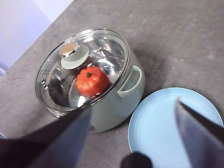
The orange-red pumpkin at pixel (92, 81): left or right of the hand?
Left
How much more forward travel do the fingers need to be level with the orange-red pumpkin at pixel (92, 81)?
29.4 centimeters
